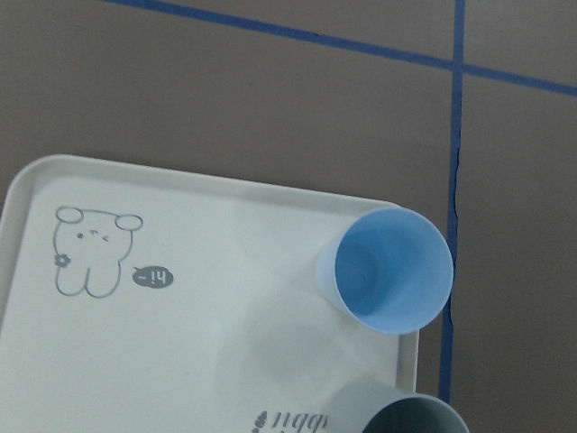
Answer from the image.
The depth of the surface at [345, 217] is 13 inches.
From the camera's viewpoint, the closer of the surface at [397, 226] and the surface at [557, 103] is the surface at [397, 226].
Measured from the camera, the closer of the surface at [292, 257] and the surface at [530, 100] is the surface at [292, 257].
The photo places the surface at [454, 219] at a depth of 14 inches.
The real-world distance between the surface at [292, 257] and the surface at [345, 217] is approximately 2 inches.
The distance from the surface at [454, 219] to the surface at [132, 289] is 10 inches.
